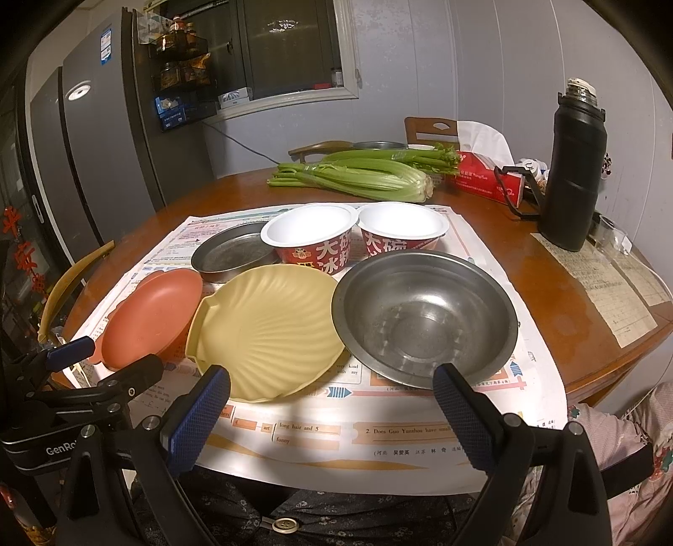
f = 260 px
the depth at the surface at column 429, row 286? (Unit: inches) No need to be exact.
Around 9 inches.

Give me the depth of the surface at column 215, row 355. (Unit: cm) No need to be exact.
Roughly 21 centimetres from the viewpoint.

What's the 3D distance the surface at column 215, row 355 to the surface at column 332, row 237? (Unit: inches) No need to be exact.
~6 inches

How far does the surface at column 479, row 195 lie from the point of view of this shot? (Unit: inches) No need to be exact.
That's 18 inches.

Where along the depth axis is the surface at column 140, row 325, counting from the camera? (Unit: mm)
Roughly 246 millimetres from the viewpoint.

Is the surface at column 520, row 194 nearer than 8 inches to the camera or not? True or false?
False

